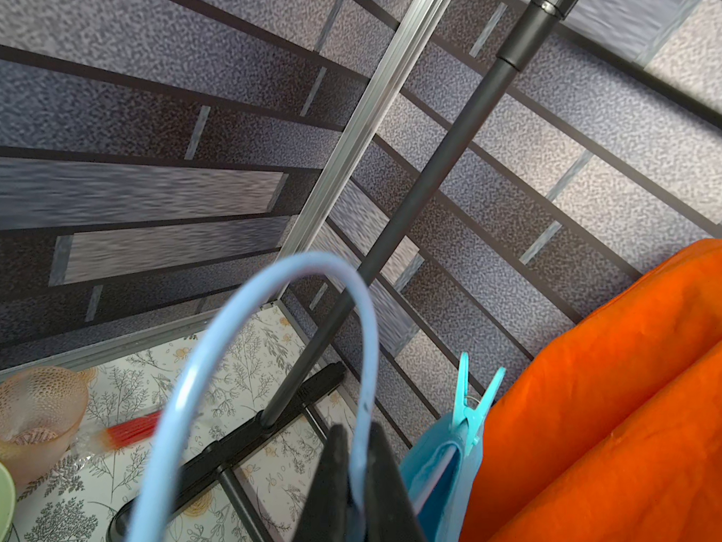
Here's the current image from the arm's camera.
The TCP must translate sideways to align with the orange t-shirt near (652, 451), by 24.3 cm right.
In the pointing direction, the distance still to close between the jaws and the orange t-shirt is 12.2 cm.
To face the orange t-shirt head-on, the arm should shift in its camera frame down.
